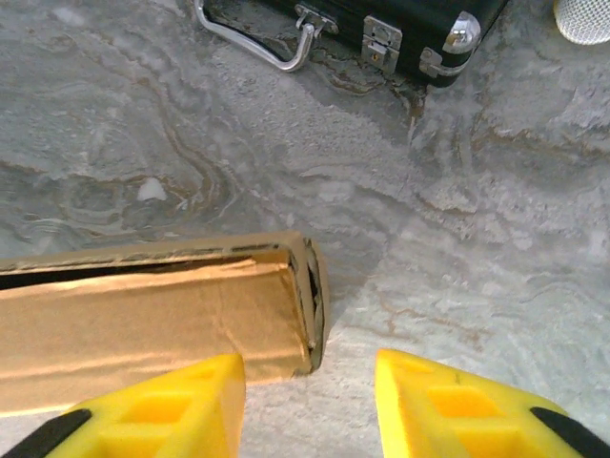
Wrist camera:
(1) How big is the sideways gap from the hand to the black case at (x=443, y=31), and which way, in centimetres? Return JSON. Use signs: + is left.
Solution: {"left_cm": -7.7}
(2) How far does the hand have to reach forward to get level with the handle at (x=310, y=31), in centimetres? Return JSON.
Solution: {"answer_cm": 21.6}
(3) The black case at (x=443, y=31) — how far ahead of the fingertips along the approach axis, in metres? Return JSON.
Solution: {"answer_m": 0.165}
